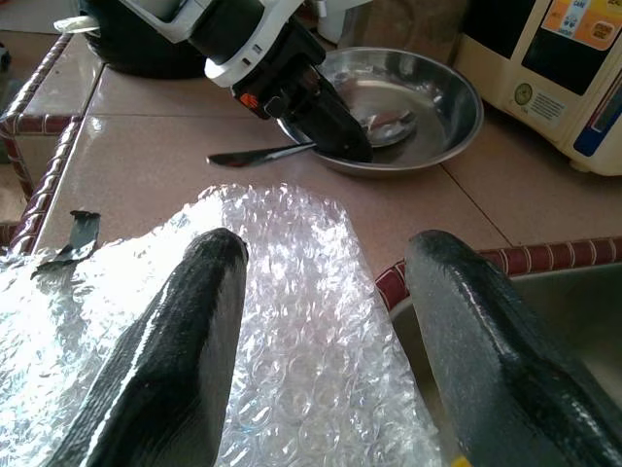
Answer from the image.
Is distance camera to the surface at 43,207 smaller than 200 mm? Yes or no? No.
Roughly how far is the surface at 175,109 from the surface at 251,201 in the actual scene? Around 225 mm, point to point.
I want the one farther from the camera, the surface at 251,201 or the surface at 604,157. Farther: the surface at 604,157
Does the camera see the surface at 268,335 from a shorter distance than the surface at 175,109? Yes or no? Yes.
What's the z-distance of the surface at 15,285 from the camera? Close to 180 mm.
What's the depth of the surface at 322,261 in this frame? It's 171 mm away.
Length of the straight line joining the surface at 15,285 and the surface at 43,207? roughly 76 mm
